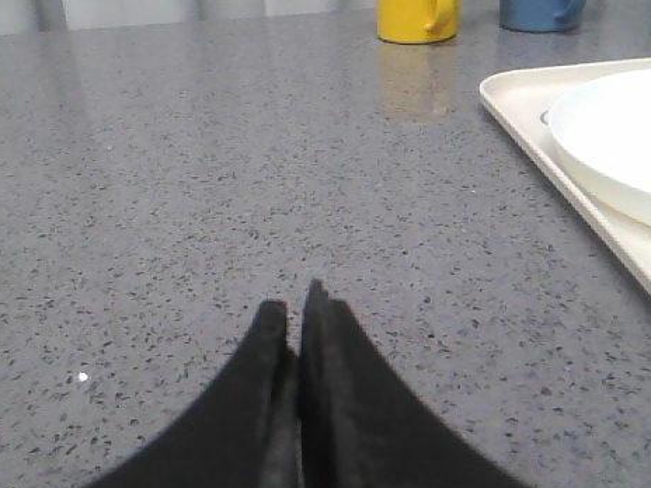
Can you tell me whether the point at (x=591, y=417) or the point at (x=76, y=309) is closer to the camera?
Depth-wise, of the point at (x=591, y=417) and the point at (x=76, y=309), the nearer is the point at (x=591, y=417).
Kindly provide the distance between the point at (x=76, y=309) and the point at (x=18, y=253).
A straight line from the point at (x=76, y=309) to the point at (x=18, y=253) would be 5.9cm long.
distance from camera to the point at (x=596, y=317)?
In this image, the depth of the point at (x=596, y=317) is roughly 23.9cm.
Tell me how far into the scene the point at (x=18, y=253) sits, measured from the camera.
The distance from the camera to the point at (x=18, y=253) is 29.8cm.
